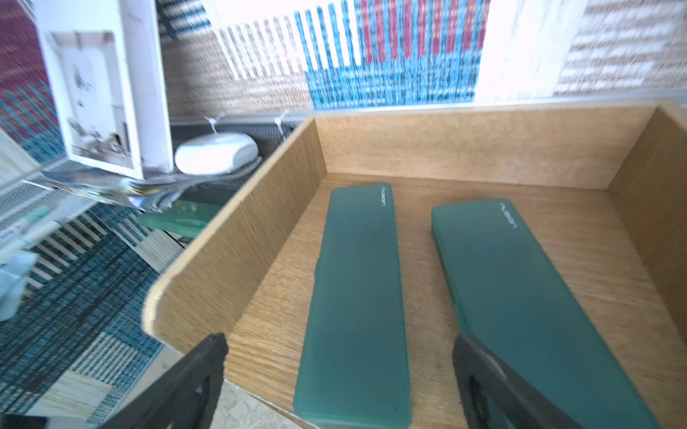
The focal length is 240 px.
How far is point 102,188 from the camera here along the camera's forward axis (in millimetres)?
271

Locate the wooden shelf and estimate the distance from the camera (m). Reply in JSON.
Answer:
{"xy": [428, 149], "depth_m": 0.272}

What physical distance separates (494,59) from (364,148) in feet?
0.528

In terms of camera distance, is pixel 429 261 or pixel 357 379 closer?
pixel 357 379

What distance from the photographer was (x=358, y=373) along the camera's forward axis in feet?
0.470

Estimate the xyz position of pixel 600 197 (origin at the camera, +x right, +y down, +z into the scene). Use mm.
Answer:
(250, -14, 230)

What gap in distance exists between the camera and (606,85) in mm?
240

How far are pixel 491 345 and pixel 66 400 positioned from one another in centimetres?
75.6

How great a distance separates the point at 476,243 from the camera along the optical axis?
0.193 metres

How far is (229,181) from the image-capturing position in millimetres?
332

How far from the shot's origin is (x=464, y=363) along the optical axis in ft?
0.291

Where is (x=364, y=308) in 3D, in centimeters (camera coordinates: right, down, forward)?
(1.8, 6.2, 16.9)

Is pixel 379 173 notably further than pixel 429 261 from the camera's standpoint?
Yes

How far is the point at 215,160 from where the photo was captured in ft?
1.064

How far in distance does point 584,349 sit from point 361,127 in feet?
0.819

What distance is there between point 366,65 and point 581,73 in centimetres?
22.2

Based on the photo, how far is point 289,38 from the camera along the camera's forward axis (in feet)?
1.017

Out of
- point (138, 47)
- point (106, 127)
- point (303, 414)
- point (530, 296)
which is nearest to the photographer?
point (303, 414)
